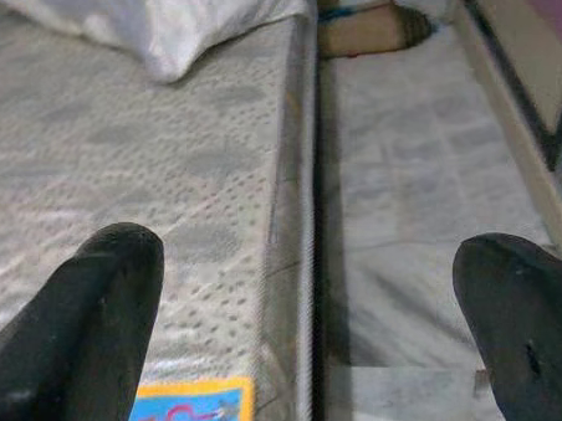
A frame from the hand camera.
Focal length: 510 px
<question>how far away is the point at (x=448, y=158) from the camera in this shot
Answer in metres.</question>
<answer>Approx. 1.226 m</answer>
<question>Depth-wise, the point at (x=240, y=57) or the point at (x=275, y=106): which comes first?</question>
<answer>The point at (x=275, y=106)</answer>
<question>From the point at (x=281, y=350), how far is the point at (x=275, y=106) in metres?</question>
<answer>Approx. 0.395 m</answer>
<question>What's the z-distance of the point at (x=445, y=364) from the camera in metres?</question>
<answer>Approx. 0.859 m</answer>
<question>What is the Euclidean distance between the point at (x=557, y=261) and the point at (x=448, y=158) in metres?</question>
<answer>Approx. 1.209 m</answer>
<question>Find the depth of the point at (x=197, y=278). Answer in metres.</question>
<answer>Approx. 0.530 m</answer>
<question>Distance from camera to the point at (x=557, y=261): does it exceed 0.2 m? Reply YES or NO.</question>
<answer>NO</answer>
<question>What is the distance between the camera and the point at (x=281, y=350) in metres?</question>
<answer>Approx. 0.483 m</answer>
